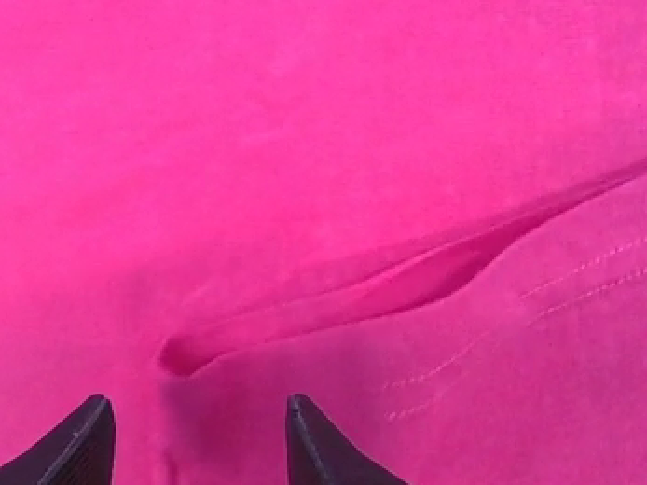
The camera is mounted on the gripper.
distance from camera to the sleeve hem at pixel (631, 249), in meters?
Approximately 0.185 meters
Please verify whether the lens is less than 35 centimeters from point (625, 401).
Yep
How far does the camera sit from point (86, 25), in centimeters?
Approximately 18.9 centimeters
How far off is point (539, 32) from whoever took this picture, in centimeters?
Approximately 19.0 centimeters
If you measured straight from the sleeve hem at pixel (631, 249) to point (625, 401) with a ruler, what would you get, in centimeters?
Approximately 3.7 centimeters
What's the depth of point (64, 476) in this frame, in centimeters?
Approximately 9.7 centimeters
